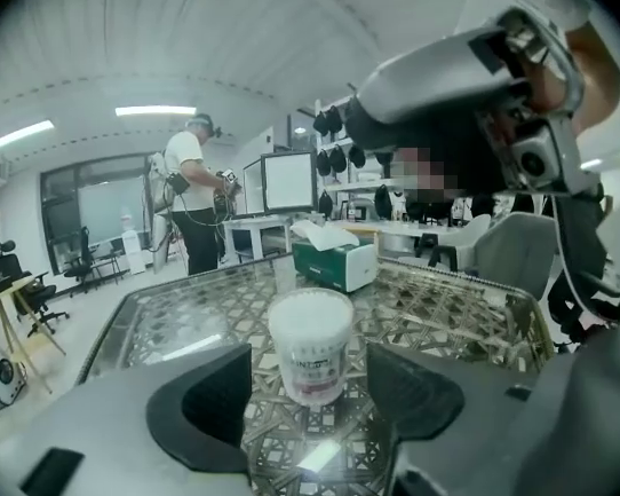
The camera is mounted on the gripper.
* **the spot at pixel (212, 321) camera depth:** 23 centimetres.
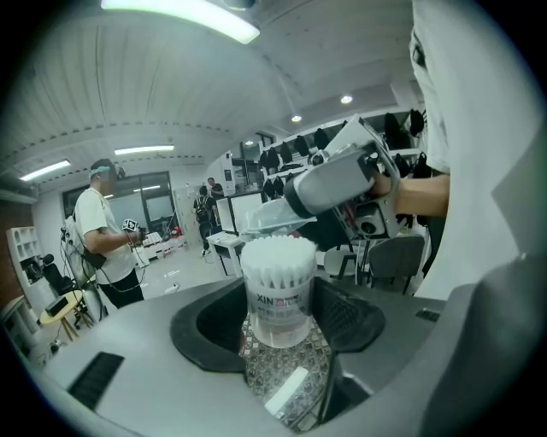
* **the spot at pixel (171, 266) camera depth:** 242 centimetres.
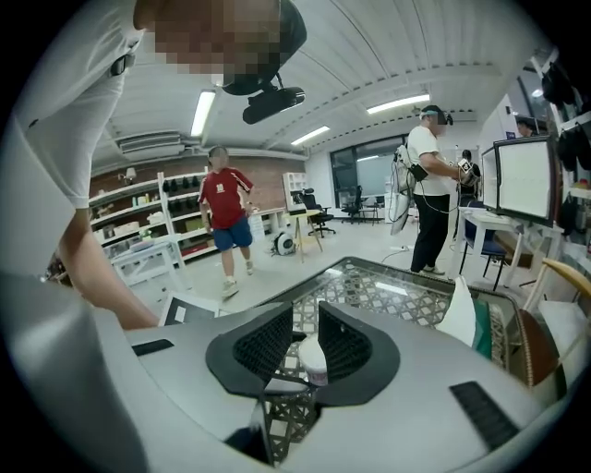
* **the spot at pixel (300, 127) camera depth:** 290 centimetres.
